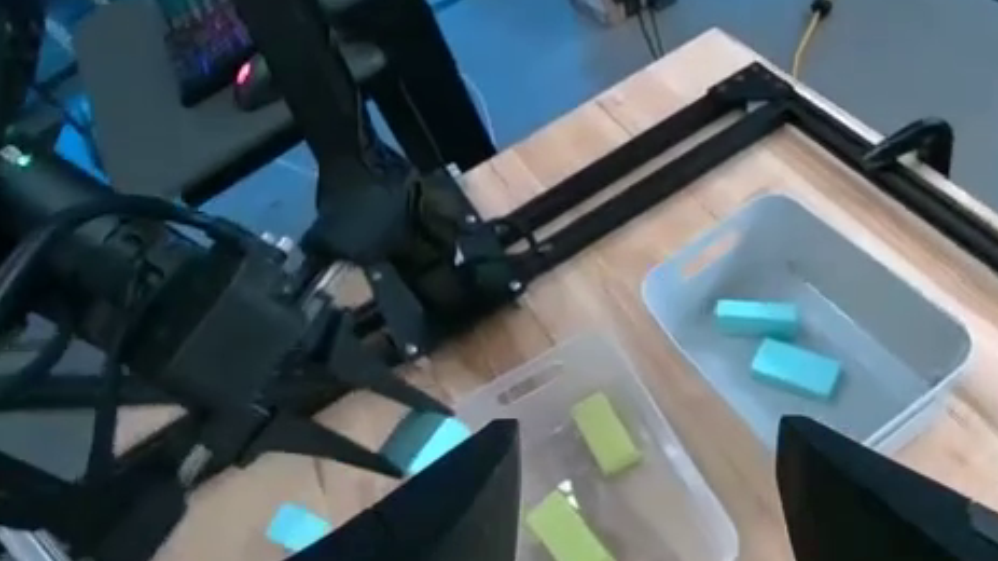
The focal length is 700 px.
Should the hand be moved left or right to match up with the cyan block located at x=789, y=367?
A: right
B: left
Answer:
A: right
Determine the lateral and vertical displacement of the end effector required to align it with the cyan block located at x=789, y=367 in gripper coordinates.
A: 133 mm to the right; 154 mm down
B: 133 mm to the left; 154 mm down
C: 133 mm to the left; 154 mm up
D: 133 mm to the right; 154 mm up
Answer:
A: 133 mm to the right; 154 mm down
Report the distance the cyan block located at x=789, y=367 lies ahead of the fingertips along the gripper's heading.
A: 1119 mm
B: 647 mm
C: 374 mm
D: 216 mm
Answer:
C: 374 mm
